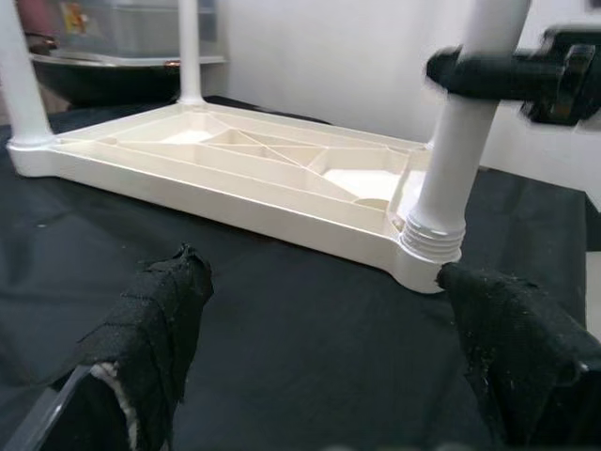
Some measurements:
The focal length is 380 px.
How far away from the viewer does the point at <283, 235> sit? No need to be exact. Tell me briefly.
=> 0.34 meters from the camera.
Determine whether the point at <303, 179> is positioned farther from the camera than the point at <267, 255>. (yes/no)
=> Yes.
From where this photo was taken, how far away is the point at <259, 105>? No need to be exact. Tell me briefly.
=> 0.86 meters from the camera.
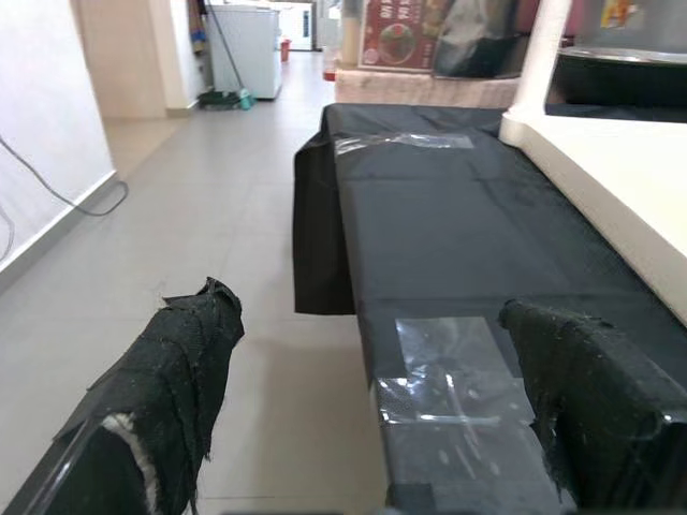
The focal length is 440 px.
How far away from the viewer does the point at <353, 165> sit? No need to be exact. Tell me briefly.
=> 0.44 meters from the camera.
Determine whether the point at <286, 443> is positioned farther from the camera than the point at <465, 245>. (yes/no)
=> Yes.
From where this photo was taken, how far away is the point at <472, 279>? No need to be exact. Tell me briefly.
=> 0.28 meters from the camera.
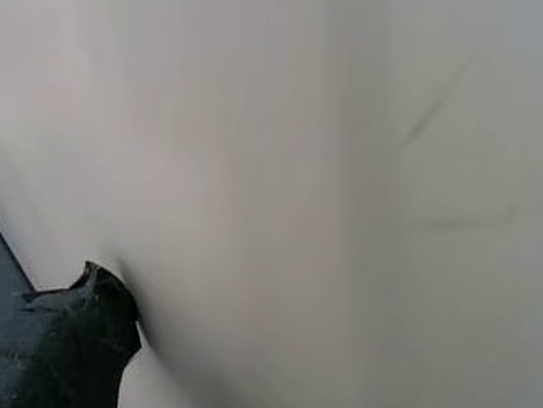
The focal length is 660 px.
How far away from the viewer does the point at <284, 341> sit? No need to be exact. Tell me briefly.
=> 0.06 meters from the camera.
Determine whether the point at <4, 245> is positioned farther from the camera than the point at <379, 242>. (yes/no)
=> Yes.
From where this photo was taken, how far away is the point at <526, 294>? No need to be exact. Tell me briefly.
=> 0.05 meters from the camera.
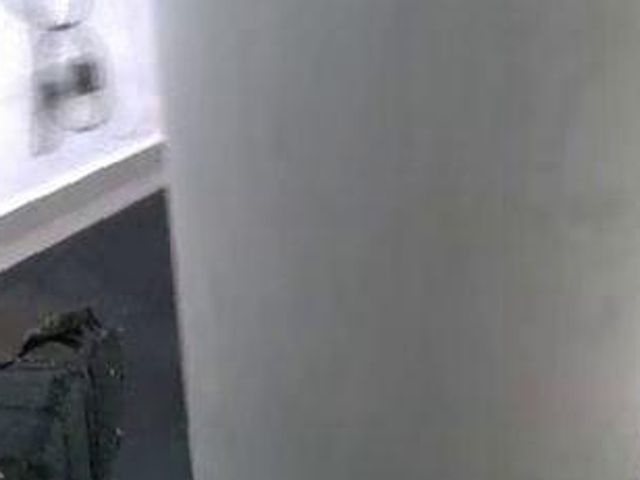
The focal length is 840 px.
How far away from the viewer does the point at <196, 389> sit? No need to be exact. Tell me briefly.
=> 0.06 meters from the camera.
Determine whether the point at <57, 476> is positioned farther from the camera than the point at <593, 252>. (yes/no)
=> Yes.
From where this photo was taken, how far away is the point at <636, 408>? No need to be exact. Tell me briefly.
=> 0.06 meters from the camera.
